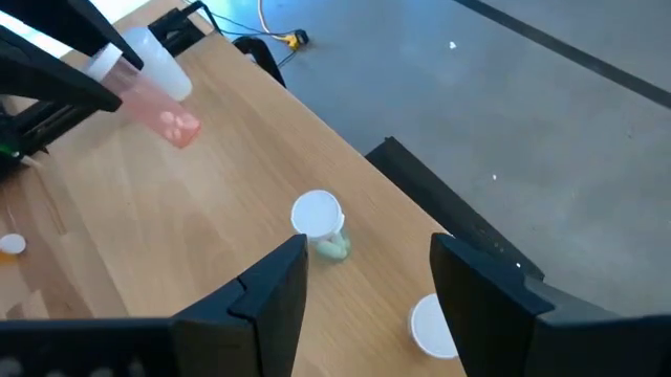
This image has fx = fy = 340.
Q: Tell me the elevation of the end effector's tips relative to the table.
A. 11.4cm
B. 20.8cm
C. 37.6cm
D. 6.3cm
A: A
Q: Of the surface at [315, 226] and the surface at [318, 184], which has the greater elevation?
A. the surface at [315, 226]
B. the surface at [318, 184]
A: A
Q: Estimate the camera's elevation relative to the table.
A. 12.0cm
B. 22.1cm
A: B
